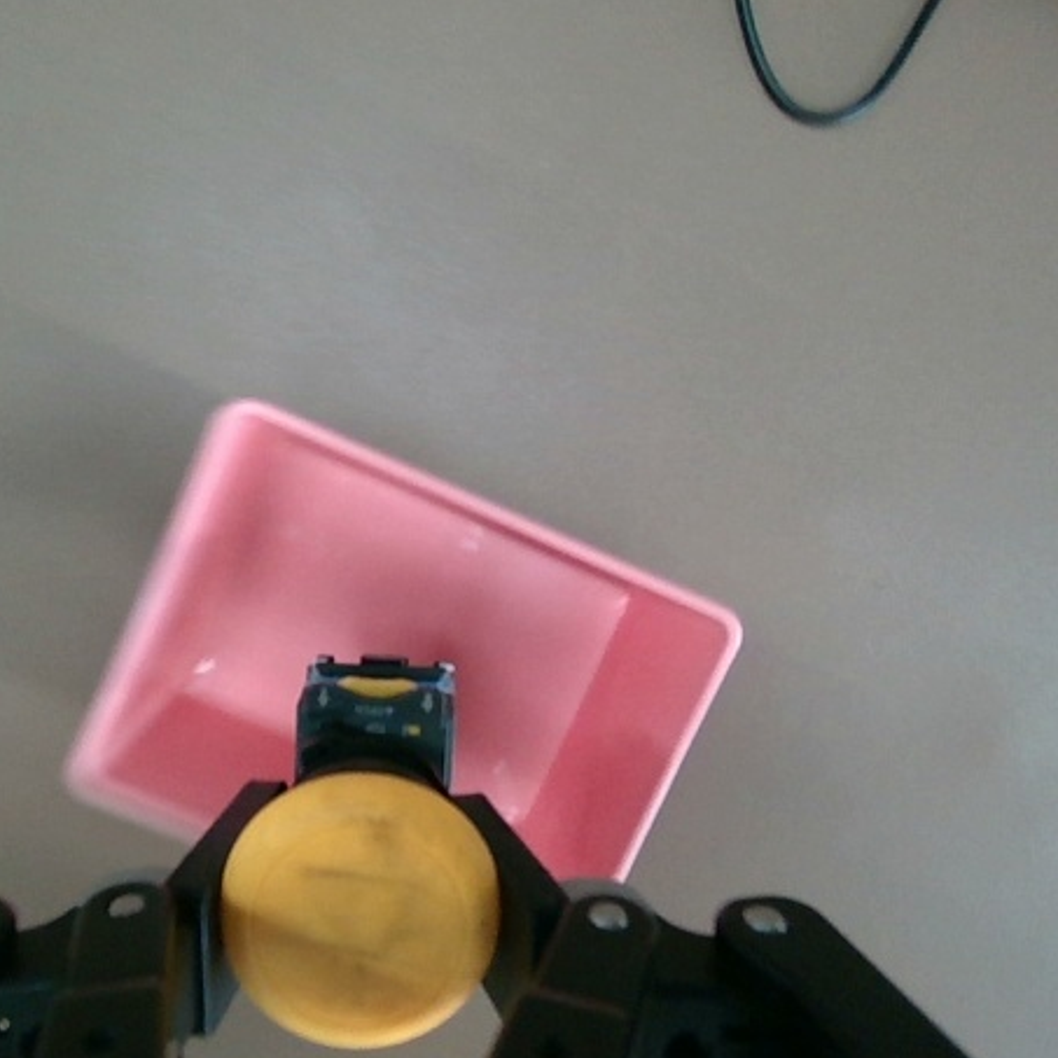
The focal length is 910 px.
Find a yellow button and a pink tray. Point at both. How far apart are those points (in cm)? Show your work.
Yellow button: at (363, 888), depth ≈ 12.0 cm
Pink tray: at (311, 545), depth ≈ 28.8 cm
Offset in the image plane ≈ 4.9 cm
Depth offset = 28.8 − 12.0 = 16.8 cm
Distance = √(offset in the image plane² + depth offset²) = √(4.9² + 16.8²) = 17.5 cm
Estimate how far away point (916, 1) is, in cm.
28.6
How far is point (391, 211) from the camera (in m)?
0.28
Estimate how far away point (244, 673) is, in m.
0.29
